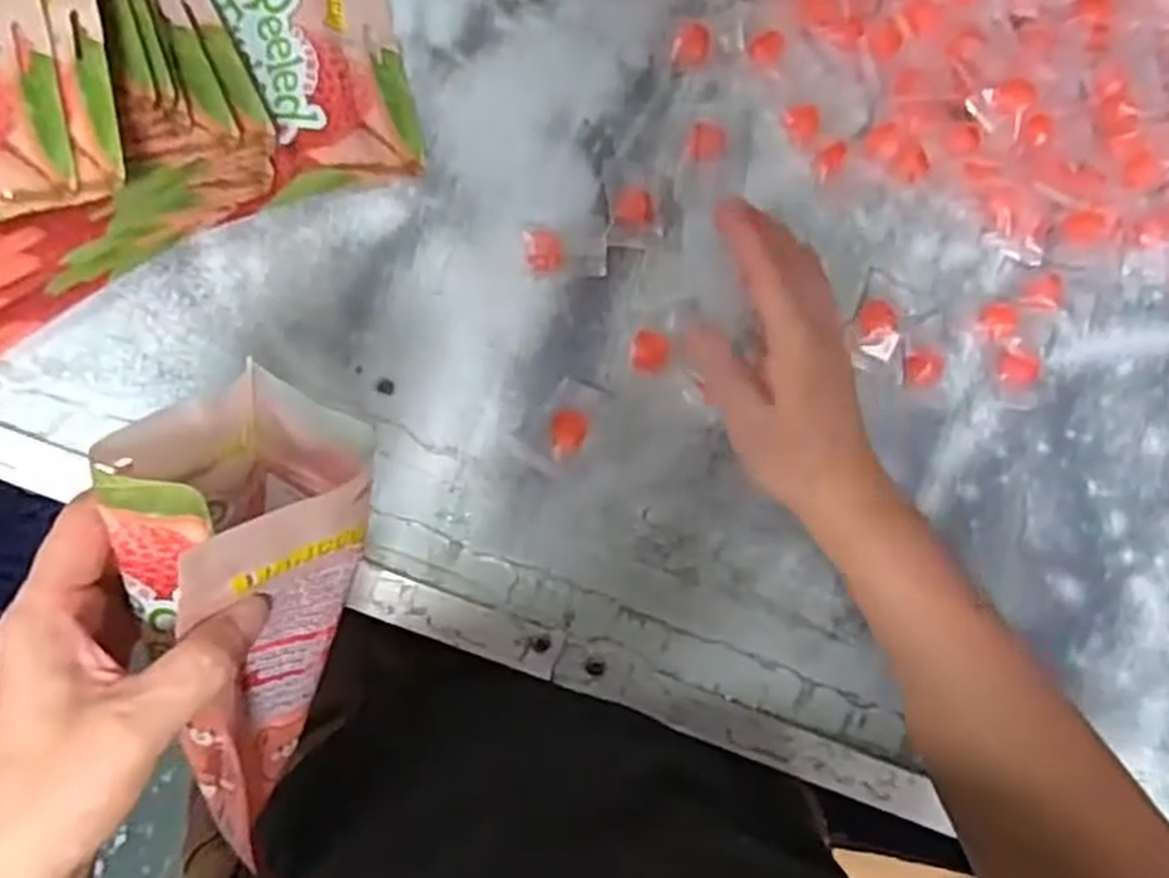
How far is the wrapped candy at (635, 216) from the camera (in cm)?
49.7
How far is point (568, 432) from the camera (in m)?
0.48
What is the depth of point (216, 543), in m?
0.29
